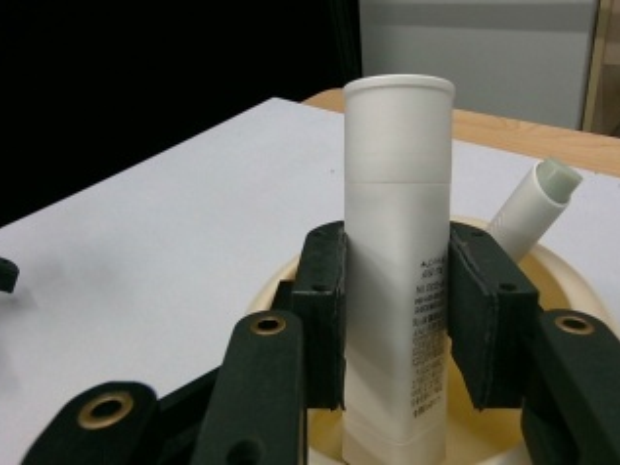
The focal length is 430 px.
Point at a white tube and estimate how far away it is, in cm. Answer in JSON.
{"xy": [534, 206], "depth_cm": 10.4}
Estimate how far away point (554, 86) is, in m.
1.314
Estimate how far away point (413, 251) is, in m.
0.087
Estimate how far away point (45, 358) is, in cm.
25.7
